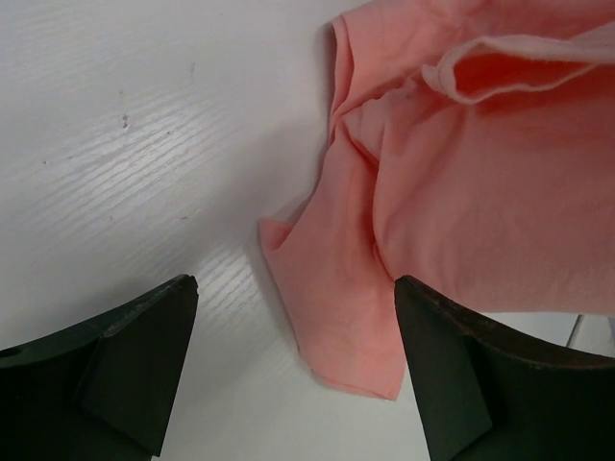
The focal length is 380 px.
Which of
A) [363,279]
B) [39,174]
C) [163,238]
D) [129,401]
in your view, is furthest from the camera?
[363,279]

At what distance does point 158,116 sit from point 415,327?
14.1cm

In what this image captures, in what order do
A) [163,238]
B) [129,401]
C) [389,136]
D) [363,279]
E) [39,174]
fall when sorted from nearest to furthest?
1. [129,401]
2. [39,174]
3. [163,238]
4. [389,136]
5. [363,279]

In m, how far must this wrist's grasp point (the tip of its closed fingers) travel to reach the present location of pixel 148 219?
0.073

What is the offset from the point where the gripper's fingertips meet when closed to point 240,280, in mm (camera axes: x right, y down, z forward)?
(-31, 7, 49)

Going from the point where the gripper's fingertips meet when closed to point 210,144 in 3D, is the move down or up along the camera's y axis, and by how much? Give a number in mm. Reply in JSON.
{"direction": "up", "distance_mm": 62}

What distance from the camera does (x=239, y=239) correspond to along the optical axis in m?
0.198

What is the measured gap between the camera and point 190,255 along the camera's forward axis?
18.1 centimetres

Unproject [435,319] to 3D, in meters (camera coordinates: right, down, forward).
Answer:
(0.034, 0.023, 0.101)

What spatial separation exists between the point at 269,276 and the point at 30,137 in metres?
0.124

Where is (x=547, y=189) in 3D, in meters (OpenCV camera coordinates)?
(0.116, -0.023, 0.182)

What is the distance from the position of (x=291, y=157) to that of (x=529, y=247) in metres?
0.134

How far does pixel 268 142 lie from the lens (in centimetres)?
20.7

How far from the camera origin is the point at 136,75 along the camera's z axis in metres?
0.163

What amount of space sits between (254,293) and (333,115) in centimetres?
11.6

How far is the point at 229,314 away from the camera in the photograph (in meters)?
0.195

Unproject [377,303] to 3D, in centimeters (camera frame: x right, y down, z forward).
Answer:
(4.6, 4.7, 25.9)

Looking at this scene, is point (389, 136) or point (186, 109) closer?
point (186, 109)

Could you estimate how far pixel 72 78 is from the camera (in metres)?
0.148

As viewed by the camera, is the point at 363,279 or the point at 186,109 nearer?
the point at 186,109

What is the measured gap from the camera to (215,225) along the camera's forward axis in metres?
0.189

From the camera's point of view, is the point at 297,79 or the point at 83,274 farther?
the point at 297,79

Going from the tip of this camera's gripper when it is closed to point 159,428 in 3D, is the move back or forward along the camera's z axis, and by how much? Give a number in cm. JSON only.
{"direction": "back", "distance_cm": 3.7}

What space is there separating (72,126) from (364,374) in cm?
21.9

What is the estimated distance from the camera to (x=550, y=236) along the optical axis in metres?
0.180

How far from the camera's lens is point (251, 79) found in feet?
0.654

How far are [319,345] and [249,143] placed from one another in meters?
0.126
